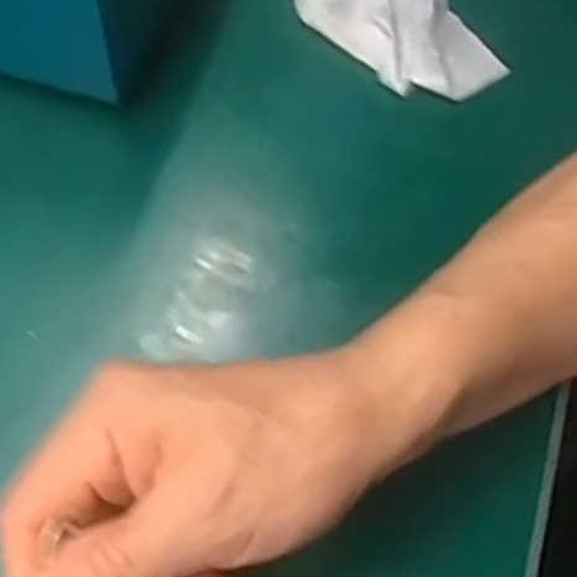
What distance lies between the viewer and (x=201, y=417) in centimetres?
27.4

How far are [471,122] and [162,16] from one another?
0.153 meters

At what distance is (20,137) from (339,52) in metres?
0.154

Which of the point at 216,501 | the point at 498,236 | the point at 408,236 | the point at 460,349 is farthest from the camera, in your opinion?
the point at 408,236

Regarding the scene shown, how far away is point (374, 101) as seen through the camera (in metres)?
0.446

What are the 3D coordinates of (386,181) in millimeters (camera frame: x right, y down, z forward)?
(44, -48, 428)

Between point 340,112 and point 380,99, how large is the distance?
2.2cm

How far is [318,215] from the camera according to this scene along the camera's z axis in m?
0.421

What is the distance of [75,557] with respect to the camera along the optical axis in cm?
26.7

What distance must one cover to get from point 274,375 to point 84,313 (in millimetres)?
131

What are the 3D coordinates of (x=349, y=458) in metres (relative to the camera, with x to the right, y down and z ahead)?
(0.018, 0.050, 0.279)

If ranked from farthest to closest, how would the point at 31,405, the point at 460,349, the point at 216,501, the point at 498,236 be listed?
the point at 31,405 → the point at 498,236 → the point at 460,349 → the point at 216,501

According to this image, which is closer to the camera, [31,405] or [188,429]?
[188,429]

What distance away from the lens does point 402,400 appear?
292mm

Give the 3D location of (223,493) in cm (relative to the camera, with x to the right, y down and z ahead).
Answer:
(-1.8, 5.7, 26.7)

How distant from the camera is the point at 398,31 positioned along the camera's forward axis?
1.480 feet

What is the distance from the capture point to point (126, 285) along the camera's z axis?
40.1 centimetres

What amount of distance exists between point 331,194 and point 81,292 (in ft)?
0.383

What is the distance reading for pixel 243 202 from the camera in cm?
42.0

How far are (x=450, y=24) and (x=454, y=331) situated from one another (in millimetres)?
219

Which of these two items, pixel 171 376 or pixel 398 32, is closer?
pixel 171 376

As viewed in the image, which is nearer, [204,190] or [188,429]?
[188,429]

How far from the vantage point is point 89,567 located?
0.869 feet
